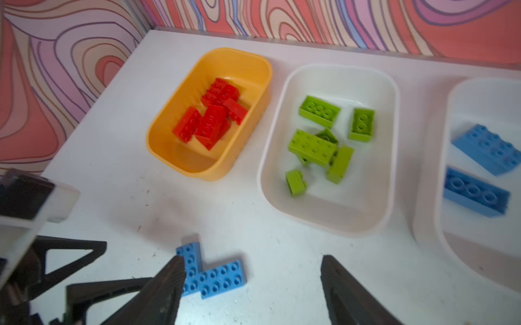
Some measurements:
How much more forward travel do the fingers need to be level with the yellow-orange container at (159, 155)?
232 millimetres
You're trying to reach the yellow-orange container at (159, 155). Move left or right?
Left
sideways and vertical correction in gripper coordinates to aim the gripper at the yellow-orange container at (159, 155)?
156 millimetres left, 48 millimetres down
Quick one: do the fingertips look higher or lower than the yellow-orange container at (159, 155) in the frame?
Lower
